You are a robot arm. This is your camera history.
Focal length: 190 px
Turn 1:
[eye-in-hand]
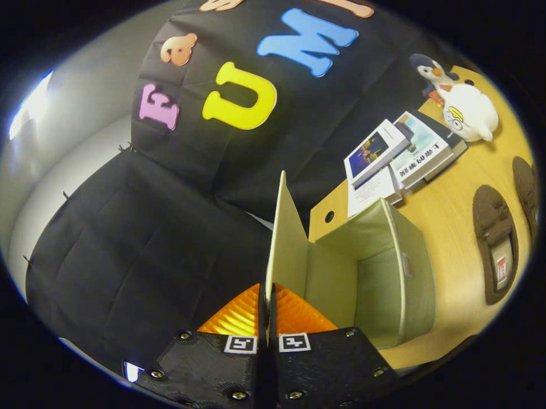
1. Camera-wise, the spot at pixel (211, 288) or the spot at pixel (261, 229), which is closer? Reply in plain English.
The spot at pixel (211, 288) is closer to the camera.
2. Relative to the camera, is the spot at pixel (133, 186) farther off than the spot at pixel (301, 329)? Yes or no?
yes
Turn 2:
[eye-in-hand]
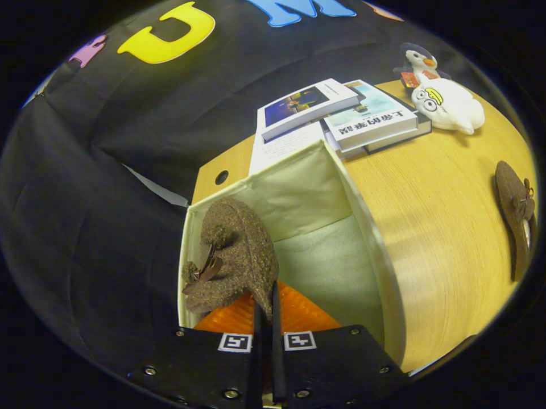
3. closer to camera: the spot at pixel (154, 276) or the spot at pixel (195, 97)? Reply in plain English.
The closer one is the spot at pixel (195, 97).
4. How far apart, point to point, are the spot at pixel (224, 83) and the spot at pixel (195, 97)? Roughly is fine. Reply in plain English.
They're about 12 cm apart.
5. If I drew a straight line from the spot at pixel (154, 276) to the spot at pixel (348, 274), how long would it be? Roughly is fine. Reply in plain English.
The distance is about 73 cm.
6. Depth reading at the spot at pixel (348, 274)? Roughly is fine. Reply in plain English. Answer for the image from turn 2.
Close to 23 cm.
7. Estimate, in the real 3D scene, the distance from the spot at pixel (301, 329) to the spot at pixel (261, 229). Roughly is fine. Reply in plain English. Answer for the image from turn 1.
Approximately 101 cm.
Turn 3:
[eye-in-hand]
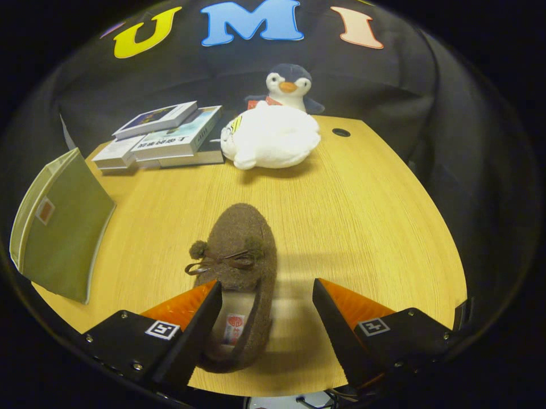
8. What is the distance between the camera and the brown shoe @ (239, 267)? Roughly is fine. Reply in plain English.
Estimated at 17 cm.
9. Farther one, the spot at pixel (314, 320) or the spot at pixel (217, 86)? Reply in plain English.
The spot at pixel (217, 86), by depth.
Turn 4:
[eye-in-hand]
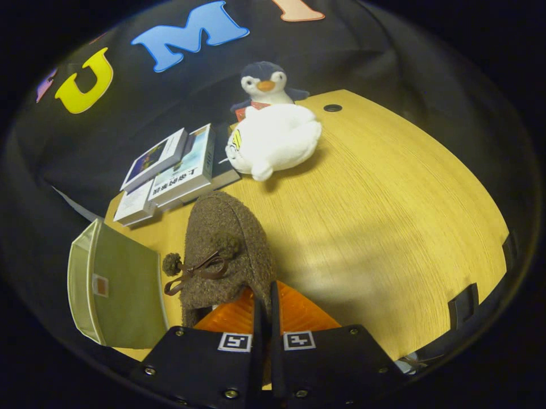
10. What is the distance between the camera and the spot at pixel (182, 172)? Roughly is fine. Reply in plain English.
Depth: 37 cm.
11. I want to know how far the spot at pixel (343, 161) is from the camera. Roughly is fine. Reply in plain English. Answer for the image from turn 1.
78 cm, roughly.
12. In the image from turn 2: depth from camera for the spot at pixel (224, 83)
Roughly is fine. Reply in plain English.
The camera is 48 cm from the spot at pixel (224, 83).
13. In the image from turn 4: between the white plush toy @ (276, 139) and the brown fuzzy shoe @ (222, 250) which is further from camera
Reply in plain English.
The white plush toy, it's more distant.
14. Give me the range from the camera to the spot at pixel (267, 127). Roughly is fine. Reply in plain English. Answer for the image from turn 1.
About 74 cm from the camera.
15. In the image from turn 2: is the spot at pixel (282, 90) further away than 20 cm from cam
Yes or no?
yes
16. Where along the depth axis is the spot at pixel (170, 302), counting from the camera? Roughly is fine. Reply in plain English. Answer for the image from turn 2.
About 59 cm from the camera.
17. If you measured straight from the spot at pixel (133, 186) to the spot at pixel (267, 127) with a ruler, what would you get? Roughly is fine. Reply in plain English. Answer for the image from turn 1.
About 81 cm.
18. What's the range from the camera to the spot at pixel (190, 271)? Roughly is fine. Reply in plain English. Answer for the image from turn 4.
That's 13 cm.
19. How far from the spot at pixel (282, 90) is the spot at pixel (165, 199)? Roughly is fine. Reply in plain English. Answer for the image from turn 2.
approx 80 cm
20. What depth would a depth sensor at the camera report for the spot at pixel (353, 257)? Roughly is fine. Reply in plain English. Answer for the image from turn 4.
About 24 cm.
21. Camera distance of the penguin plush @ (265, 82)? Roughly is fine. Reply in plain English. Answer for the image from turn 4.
It's about 31 cm away.
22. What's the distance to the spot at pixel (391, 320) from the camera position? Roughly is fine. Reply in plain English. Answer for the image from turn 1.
24 cm, roughly.
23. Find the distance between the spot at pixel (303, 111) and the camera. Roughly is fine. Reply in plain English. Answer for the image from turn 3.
Approximately 39 cm.
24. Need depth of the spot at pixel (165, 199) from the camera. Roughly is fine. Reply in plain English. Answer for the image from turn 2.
86 cm or so.
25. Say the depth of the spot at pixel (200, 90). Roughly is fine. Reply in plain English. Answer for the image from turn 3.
Roughly 54 cm.
